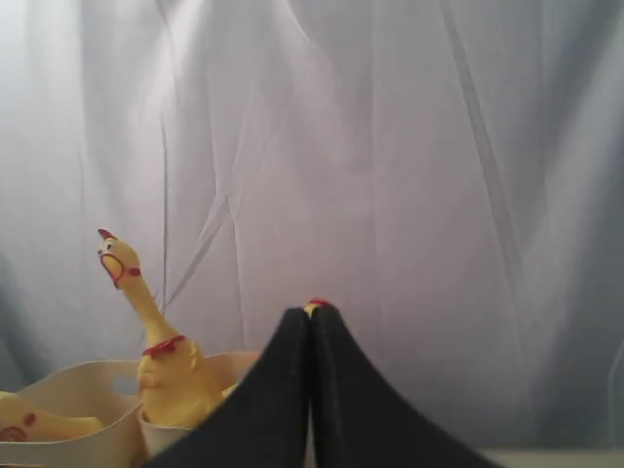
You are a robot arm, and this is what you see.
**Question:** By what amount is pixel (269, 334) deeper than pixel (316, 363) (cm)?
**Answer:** Relative to pixel (316, 363), pixel (269, 334) is further back by 76.6 centimetres.

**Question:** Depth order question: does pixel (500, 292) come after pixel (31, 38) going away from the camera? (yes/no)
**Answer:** No

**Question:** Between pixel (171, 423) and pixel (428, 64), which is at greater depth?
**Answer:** For pixel (171, 423) versus pixel (428, 64), the deeper object is pixel (428, 64).

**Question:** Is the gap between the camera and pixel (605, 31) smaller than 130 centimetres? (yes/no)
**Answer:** Yes

